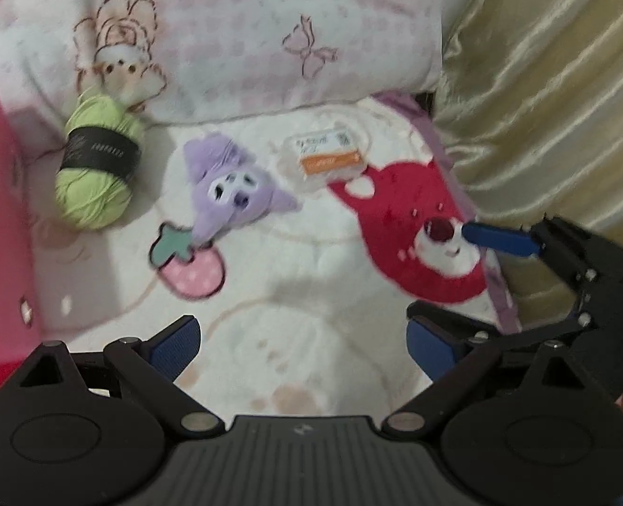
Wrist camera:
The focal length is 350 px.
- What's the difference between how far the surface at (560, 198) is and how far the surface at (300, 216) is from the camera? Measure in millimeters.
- ~194 millimetres
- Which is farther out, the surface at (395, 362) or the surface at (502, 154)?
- the surface at (502, 154)
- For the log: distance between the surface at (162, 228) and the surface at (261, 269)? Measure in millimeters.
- ~104 millimetres
